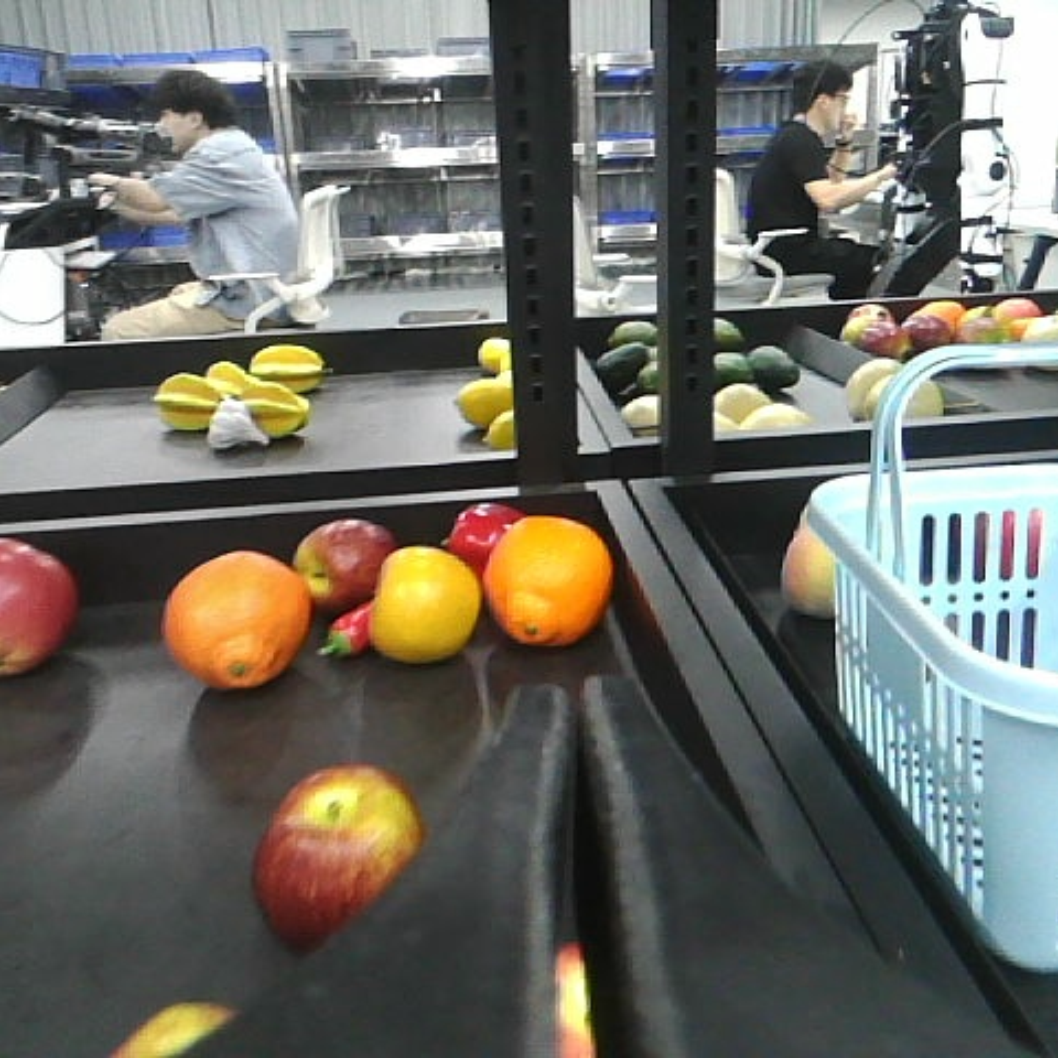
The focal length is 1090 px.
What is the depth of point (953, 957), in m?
0.39
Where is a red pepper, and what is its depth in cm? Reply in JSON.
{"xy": [481, 523], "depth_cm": 86.4}
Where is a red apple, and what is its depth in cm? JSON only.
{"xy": [3, 607], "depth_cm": 74.8}
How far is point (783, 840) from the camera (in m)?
0.46
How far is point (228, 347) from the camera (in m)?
1.61
